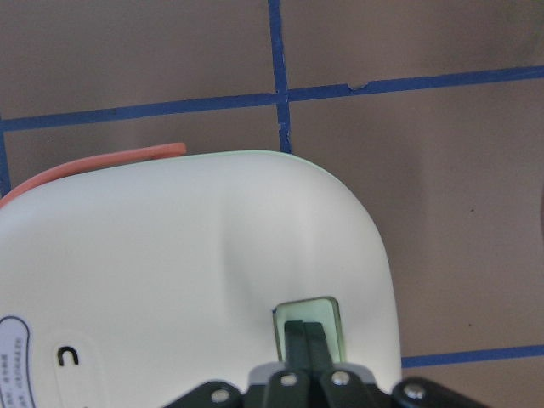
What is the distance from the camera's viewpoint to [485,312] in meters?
0.342

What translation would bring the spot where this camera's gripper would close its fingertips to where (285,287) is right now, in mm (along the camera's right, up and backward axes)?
(-7, 22, -12)

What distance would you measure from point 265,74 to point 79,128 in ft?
0.529

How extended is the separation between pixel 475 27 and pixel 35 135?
1.224ft

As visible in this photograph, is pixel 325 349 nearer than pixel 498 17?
Yes

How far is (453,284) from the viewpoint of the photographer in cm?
34.0

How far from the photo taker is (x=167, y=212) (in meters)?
0.177

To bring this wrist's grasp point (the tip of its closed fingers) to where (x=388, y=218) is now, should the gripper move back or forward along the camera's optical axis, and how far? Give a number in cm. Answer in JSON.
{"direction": "forward", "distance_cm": 17.4}

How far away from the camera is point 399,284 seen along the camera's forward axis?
1.115 ft

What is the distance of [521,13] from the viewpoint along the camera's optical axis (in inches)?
12.43

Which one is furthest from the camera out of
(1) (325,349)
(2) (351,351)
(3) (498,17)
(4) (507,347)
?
(4) (507,347)

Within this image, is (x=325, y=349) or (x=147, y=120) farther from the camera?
(x=147, y=120)

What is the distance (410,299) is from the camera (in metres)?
0.341

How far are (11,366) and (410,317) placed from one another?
291 mm

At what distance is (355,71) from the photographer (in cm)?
32.1

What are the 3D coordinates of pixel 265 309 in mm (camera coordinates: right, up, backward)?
(-5, -48, -172)

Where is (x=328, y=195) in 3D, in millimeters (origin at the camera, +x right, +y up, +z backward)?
(24, 2, -182)

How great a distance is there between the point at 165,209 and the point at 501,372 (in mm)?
338

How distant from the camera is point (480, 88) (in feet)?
1.057

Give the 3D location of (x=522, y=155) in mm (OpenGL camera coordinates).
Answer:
(205, 39, -328)

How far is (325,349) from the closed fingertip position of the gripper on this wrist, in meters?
0.028

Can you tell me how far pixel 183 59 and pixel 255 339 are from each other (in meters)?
0.240

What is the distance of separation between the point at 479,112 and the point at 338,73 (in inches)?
4.77

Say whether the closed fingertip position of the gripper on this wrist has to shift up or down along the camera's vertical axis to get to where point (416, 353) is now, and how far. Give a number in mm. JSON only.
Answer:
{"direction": "down", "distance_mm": 74}

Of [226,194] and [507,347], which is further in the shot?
[507,347]

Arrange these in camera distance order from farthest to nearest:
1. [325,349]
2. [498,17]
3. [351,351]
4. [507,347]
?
1. [507,347]
2. [498,17]
3. [351,351]
4. [325,349]

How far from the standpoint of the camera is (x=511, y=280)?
339mm
